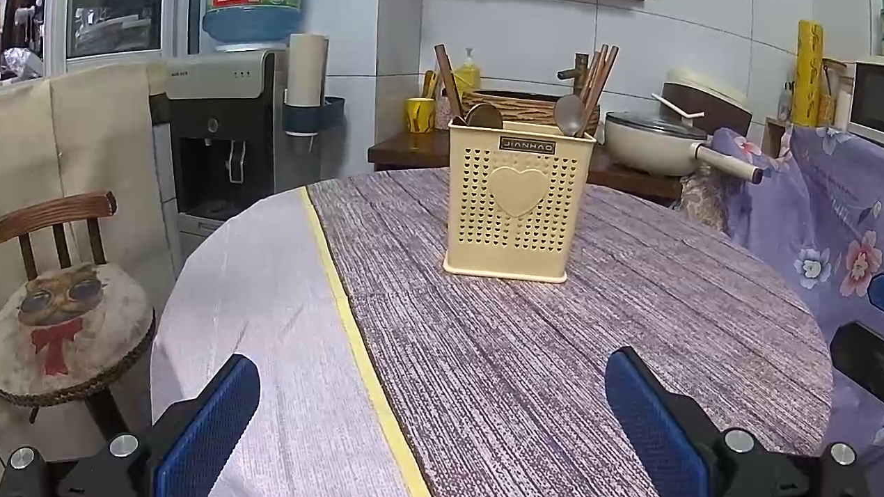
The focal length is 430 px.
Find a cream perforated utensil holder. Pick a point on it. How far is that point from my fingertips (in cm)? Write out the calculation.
Where the fingertips would meet: pixel (430, 343), depth ≈ 13.1 cm
Cream perforated utensil holder: pixel (517, 180), depth ≈ 40.1 cm
Forward = object depth − fingertip depth = 40.1 − 13.1 = 27.0 cm
Right of the fingertips ≈ 8.2 cm
Down from the fingertips ≈ -8.4 cm
Distance = √(forward² + right² + down²) = √(27.0² + 8.2² + (-8.4)²) = 29.4 cm
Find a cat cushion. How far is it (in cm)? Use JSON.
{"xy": [72, 328], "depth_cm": 43.0}
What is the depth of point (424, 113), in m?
1.29
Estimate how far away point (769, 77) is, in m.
1.10
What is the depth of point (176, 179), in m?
0.97
